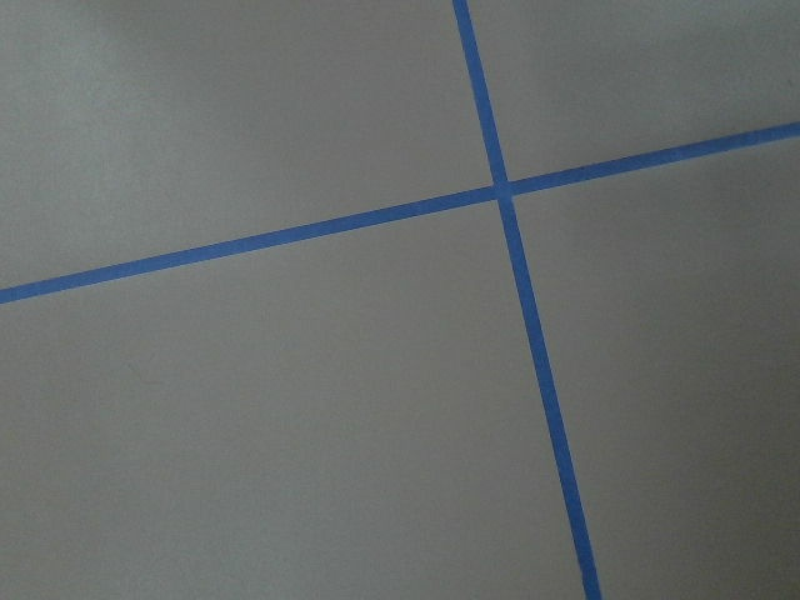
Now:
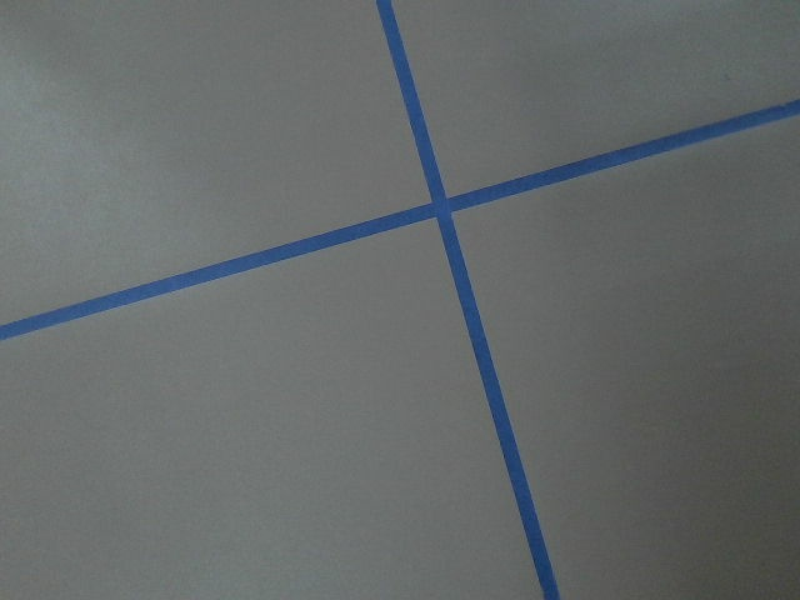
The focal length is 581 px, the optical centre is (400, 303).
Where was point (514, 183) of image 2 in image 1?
[575, 171]
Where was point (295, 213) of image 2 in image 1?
[358, 186]
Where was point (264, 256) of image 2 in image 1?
[325, 227]
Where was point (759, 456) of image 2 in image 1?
out of view
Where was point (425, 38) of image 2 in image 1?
[496, 26]
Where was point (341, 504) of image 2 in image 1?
[386, 475]
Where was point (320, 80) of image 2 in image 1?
[391, 60]
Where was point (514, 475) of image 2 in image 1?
[559, 458]
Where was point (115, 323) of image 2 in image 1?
[174, 282]
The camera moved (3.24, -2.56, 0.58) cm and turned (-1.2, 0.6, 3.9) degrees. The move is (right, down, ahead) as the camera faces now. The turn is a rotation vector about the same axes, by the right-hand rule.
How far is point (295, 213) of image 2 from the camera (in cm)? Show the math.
Match in image 1: (358, 186)
Lens distortion: small
Without the rotation = (358, 186) rotated by (1.2, -0.6, -3.9) degrees = (343, 177)
Disparity in x = 343 - 295 = 48 px
Pixels from centre = 343 - 400 = -57 px
Depth = (focal length * move right - pixels from centre * move ahead) / disparity = (581 * 3.24 - (-57) * 0.58) / 48 = (1882.44 - (-33.06)) / 48 = 1915.5 / 48 = 39.9 cm
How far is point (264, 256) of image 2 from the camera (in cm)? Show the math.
Match in image 1: (325, 227)
Lens distortion: small
Without the rotation = (325, 227) rotated by (1.2, -0.6, -3.9) degrees = (313, 220)
Disparity in x = 313 - 264 = 49 px
Pixels from centre = 313 - 400 = -87 px
Depth = (focal length * move right - pixels from centre * move ahead) / disparity = (581 * 3.24 - (-87) * 0.58) / 49 = (1882.44 - (-50.46)) / 49 = 1932.9 / 49 = 39.4 cm
